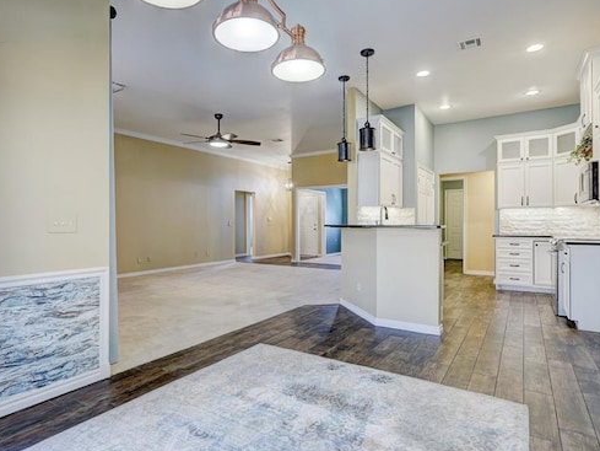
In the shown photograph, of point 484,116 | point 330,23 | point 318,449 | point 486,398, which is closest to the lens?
point 318,449

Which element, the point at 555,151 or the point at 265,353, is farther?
the point at 555,151

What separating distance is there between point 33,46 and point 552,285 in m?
6.92

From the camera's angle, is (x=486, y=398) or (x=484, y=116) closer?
(x=486, y=398)

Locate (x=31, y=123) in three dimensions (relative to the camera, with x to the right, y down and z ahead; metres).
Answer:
(-1.68, -0.64, 2.17)

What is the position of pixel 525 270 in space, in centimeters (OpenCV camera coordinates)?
(359, 72, 604)

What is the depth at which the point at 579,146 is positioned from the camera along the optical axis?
4.75 m

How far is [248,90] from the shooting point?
5.41m

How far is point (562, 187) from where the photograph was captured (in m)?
6.09

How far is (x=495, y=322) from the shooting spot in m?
4.20

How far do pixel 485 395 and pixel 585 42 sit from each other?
412 centimetres

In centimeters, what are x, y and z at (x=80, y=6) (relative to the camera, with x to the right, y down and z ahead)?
(-153, -152, 244)

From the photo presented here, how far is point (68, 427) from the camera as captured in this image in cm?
198

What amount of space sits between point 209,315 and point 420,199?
163 inches

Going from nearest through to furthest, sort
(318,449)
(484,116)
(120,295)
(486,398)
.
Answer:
(318,449)
(486,398)
(120,295)
(484,116)

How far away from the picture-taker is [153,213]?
26.1 ft

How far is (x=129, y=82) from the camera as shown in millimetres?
4989

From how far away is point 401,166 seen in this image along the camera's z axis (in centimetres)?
618

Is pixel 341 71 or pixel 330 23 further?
pixel 341 71

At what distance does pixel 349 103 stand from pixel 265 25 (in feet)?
12.1

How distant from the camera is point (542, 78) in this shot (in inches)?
204

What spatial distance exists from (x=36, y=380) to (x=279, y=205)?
9812mm

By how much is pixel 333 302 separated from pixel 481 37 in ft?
11.8
